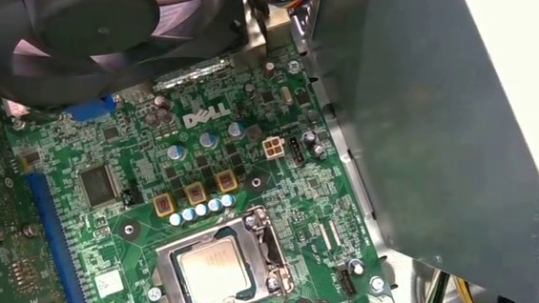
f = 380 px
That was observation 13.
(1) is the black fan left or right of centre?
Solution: Left
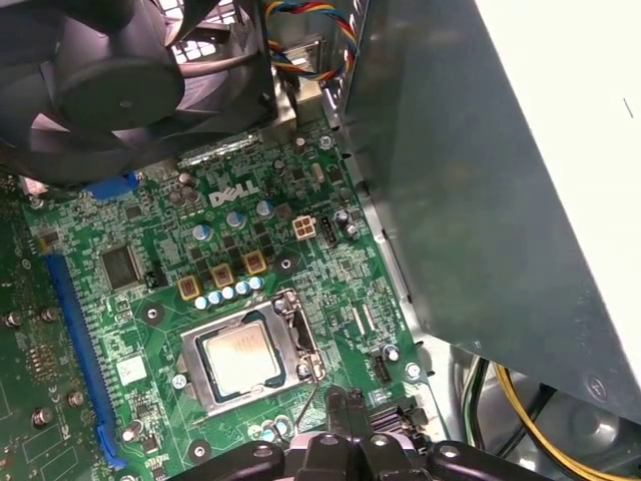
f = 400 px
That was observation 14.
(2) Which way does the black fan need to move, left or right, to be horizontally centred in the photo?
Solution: Right
